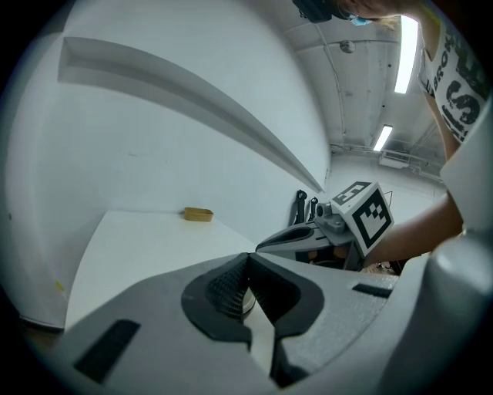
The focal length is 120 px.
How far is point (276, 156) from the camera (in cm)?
134.9
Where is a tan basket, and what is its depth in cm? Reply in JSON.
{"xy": [192, 214], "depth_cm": 60.7}
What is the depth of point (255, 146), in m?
1.04
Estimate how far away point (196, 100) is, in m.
0.58
